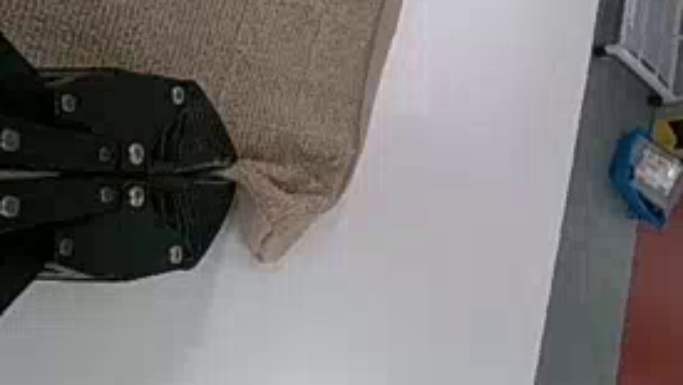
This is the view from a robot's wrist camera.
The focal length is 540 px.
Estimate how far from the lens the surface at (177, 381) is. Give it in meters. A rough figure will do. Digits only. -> 0.20
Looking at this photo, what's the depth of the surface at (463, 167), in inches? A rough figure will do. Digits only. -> 11
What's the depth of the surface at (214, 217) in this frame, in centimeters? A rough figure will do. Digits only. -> 20
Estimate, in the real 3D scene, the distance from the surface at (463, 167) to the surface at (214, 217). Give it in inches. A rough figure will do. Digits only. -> 5
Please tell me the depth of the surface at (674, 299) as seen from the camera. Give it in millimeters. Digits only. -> 2012
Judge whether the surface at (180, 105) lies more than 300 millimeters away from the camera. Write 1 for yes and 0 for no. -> 0
